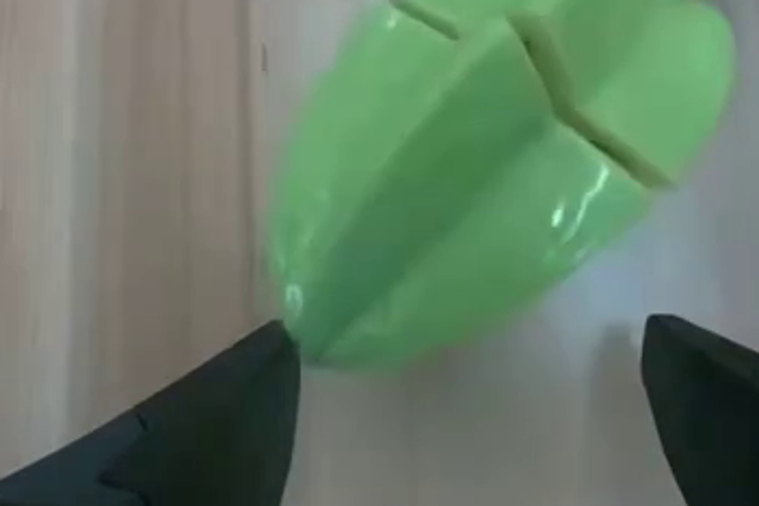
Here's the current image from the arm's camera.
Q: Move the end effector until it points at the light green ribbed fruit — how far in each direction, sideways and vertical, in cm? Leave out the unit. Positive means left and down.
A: [-0.2, -3.5]
